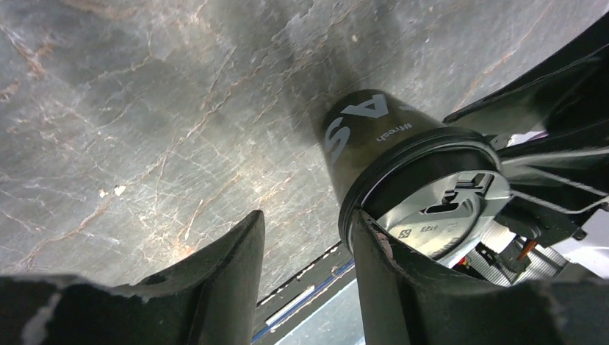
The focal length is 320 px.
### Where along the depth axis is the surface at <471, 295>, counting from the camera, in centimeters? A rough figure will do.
4 centimeters or so.

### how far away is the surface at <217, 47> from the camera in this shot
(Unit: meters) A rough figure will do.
Its depth is about 0.15 meters.

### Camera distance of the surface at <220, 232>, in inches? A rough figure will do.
Looks like 9 inches.

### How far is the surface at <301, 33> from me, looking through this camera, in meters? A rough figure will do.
0.18 meters, roughly.

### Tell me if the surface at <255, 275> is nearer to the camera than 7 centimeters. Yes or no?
no

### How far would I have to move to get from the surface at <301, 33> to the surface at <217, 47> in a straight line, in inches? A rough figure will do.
Close to 2 inches.

